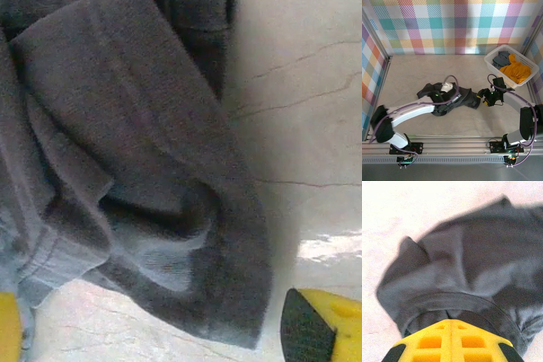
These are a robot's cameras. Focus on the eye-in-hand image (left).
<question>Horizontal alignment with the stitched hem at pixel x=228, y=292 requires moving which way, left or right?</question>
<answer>right</answer>
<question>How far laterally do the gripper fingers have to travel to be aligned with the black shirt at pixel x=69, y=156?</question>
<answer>24 mm to the left</answer>
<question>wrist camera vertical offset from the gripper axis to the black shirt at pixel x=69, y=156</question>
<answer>12 mm up</answer>
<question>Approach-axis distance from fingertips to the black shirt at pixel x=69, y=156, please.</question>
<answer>about 48 mm</answer>
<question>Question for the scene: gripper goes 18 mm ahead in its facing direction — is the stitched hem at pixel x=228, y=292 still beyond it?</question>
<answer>yes</answer>
